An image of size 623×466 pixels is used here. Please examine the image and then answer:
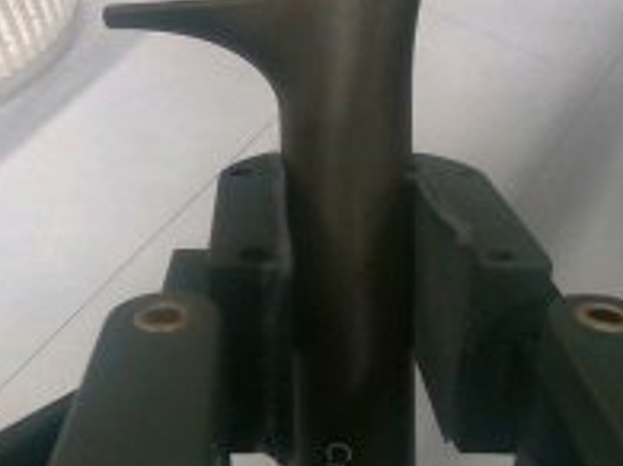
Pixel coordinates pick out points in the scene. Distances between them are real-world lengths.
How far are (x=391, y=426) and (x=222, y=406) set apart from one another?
0.111ft

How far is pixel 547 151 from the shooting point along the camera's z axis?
9.96 inches

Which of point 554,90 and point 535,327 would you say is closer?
point 535,327

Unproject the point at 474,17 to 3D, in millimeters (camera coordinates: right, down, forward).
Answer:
(68, -90, 299)

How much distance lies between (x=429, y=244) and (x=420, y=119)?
174 millimetres

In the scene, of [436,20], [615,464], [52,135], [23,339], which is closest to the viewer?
[615,464]

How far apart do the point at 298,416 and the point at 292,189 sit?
32mm

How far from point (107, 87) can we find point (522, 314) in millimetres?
227

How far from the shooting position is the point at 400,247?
97 mm

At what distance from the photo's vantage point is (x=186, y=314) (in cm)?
7.9

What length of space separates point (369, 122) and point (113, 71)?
8.28 inches

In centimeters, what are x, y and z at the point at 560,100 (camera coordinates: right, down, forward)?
(9.5, -5.0, 26.9)

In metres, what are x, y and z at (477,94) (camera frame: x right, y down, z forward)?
(0.064, -0.053, 0.271)

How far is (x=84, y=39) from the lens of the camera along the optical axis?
29.1 cm

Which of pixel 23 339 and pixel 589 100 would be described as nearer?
pixel 23 339

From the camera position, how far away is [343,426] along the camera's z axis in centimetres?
9.3

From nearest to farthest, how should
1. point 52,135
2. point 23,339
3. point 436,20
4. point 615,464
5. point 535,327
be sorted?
1. point 615,464
2. point 535,327
3. point 23,339
4. point 52,135
5. point 436,20

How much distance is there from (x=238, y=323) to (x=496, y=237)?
34 mm

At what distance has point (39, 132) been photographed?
259 mm

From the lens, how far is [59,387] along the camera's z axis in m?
0.197

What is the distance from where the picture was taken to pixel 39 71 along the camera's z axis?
279mm

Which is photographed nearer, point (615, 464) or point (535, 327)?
point (615, 464)

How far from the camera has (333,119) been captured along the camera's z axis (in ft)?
0.307
